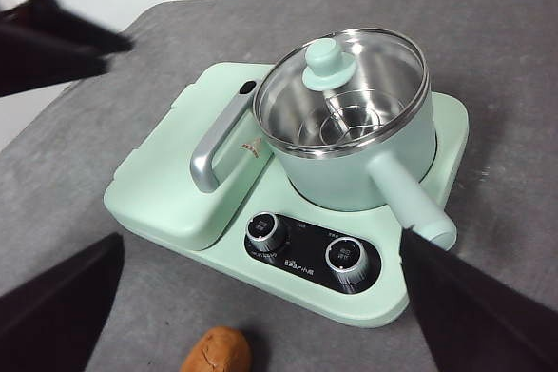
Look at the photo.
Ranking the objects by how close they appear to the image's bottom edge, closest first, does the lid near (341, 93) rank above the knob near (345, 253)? no
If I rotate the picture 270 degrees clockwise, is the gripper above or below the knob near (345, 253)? below
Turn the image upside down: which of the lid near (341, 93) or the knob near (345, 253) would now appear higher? the knob
